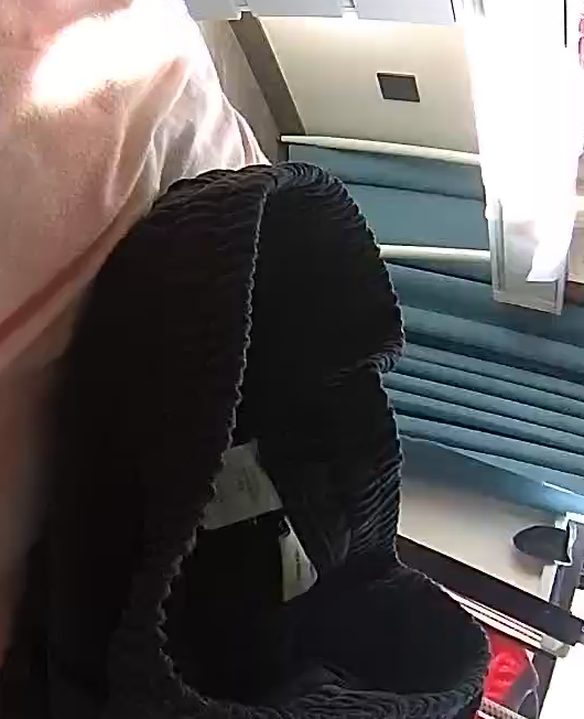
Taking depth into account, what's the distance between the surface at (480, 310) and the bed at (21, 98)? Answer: Approx. 5.8 ft
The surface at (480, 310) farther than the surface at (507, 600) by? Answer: Approx. 3.1 ft
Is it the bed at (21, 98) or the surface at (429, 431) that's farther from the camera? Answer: The surface at (429, 431)
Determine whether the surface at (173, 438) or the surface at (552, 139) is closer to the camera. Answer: The surface at (173, 438)
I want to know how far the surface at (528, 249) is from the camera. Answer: Approx. 5.5 ft
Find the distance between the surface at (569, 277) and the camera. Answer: Approx. 5.8 ft
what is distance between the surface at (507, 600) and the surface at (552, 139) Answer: Approx. 2.6 ft
